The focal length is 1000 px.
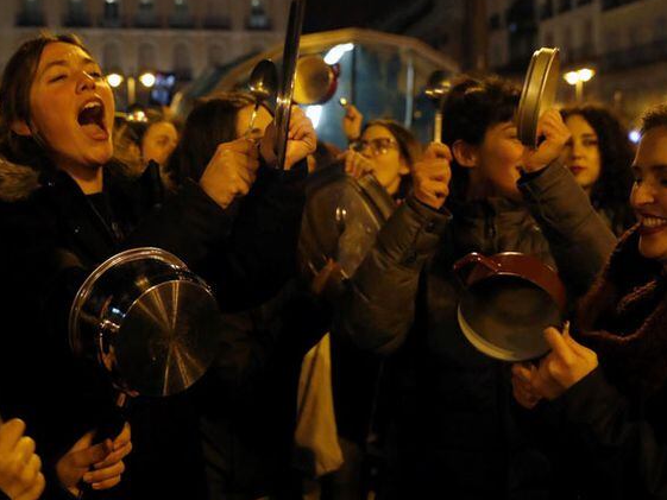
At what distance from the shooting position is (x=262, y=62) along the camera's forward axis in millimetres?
3216

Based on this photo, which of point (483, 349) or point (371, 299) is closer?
point (483, 349)

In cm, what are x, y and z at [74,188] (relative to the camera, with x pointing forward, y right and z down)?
(275, -70, -17)

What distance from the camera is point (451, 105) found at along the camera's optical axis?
132 inches

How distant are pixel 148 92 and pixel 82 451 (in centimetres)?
2026

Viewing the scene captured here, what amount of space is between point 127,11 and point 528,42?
30812mm

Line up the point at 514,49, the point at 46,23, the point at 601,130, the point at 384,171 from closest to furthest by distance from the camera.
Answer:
the point at 601,130 → the point at 384,171 → the point at 514,49 → the point at 46,23

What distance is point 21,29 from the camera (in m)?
75.8

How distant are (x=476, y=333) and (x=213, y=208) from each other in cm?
86

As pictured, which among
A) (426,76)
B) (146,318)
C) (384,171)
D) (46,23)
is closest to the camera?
(146,318)

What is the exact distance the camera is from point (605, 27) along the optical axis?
5377cm

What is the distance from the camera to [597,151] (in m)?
4.90

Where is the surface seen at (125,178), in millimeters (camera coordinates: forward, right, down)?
(3195, -652, -223)

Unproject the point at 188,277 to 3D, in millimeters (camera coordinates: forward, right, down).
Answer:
(1988, -285, 54)

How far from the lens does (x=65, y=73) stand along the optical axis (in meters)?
2.95

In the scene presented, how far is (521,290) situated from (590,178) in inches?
120

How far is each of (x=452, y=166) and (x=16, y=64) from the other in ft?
4.61

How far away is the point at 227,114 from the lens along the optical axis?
3835mm

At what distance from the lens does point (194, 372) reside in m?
2.00

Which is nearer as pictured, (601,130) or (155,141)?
(601,130)

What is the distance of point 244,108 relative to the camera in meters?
3.86

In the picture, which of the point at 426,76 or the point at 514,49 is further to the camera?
the point at 514,49

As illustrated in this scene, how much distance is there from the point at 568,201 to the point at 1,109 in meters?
1.66
